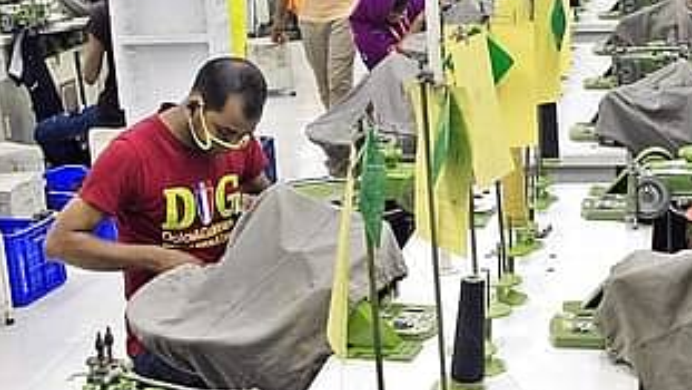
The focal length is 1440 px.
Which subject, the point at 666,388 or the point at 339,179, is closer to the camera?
the point at 666,388

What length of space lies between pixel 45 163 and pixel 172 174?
3881mm

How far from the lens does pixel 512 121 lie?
3.19 metres

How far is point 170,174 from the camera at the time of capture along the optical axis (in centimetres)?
382

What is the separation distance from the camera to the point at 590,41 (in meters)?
7.52

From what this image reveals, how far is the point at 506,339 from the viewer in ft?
10.2

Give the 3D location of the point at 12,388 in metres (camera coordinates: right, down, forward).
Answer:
(-1.18, 0.69, 5.24)

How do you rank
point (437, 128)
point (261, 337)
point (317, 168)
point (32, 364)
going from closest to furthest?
point (437, 128) < point (261, 337) < point (32, 364) < point (317, 168)

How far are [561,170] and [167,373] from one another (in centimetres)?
216

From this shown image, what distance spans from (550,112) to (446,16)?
1.18 m

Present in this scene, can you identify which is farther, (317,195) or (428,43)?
(317,195)

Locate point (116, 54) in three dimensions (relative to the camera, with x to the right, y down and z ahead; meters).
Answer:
(-1.04, -0.64, 6.72)

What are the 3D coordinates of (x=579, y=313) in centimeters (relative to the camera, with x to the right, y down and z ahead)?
(51, 26, 312)

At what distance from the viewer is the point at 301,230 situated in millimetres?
3144

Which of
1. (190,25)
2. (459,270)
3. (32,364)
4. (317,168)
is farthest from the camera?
(317,168)

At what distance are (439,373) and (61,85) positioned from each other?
7252 mm

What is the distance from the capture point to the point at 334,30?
8.17 m

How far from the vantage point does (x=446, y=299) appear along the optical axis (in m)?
3.42

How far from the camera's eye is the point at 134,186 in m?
3.79

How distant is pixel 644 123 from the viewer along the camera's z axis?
465 cm

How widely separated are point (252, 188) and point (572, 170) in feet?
4.47

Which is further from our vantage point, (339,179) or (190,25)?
(190,25)

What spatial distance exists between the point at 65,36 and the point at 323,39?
1.92 m
